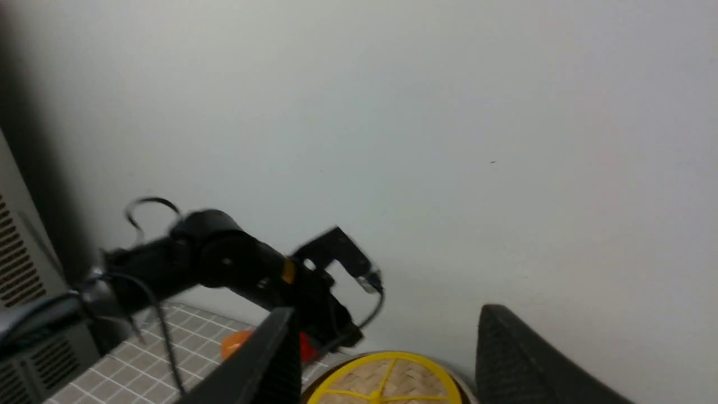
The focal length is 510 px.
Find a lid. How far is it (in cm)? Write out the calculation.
Position in the image: (387, 381)
Edge pixels: (321, 377), (455, 377)
Size in pixels = 455 - 321 = 134 px
Real size: about 21.2 cm
Distance from the camera = focal length * real size / size in pixels = 510 * 21.2 / 134 = 80.7 cm
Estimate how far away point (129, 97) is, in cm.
89.3
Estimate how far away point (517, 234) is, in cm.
64.6
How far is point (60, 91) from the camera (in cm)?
98.5
